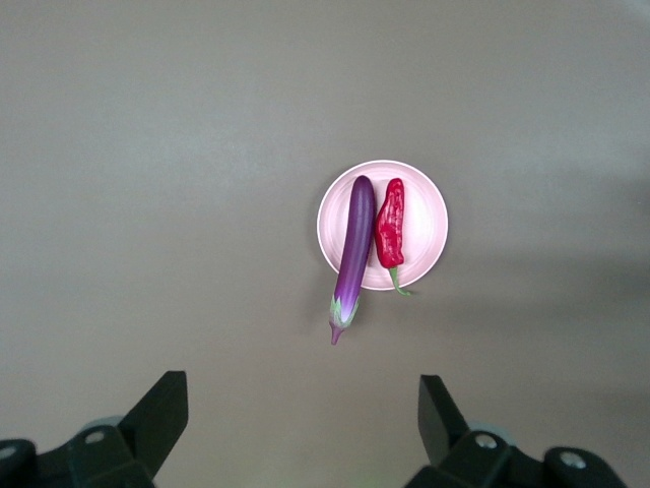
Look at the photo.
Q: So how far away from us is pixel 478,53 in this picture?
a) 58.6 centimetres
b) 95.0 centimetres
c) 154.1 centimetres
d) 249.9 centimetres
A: a
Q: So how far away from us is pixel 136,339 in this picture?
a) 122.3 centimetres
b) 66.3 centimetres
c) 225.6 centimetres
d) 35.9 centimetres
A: b
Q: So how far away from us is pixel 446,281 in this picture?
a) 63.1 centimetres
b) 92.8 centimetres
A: a
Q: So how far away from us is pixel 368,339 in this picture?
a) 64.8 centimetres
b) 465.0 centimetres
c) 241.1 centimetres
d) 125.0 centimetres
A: a
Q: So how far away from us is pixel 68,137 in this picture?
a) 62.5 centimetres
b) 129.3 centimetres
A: a
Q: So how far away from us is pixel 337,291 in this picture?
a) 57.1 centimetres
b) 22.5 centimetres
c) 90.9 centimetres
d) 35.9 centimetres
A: a
